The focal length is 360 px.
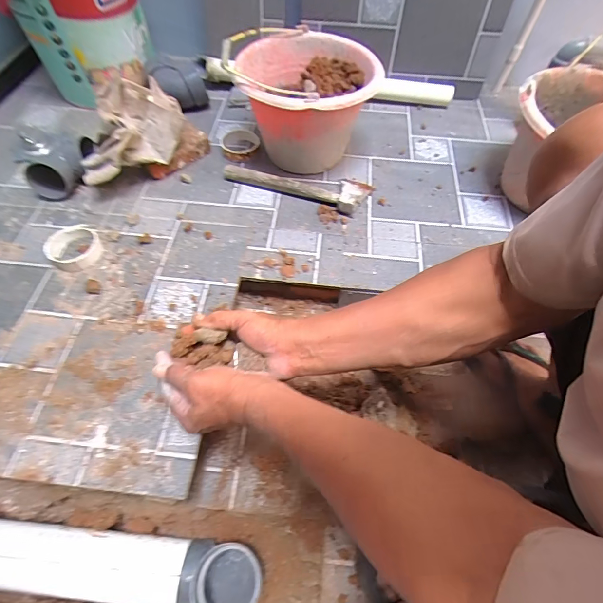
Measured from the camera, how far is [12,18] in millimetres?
811

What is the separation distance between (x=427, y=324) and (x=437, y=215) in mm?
480

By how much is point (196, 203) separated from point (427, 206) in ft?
1.66

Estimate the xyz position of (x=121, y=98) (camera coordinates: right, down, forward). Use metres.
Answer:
(-0.354, -0.399, 0.703)

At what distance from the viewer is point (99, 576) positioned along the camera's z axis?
1.733ft

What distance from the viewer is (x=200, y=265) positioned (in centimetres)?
68.4

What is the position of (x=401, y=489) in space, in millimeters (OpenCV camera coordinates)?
(67, 126, 240)

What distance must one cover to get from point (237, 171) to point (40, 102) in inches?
24.10

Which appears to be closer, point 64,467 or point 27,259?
point 64,467

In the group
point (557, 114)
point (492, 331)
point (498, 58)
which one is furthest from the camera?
point (498, 58)

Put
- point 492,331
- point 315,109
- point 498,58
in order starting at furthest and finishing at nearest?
point 498,58, point 315,109, point 492,331

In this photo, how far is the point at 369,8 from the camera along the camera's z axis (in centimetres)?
94.7

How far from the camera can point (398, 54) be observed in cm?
102.9

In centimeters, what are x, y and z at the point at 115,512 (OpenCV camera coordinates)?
(-31.3, 35.5, 60.3)

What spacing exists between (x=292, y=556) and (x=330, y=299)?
44.5cm

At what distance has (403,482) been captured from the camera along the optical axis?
246 mm

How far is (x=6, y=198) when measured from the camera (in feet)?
2.56

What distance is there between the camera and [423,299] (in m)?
0.39

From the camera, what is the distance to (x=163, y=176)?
31.55 inches

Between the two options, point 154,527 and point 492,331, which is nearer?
point 492,331

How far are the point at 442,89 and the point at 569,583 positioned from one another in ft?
3.85

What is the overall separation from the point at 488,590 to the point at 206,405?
0.879 feet

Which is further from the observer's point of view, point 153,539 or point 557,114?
point 557,114
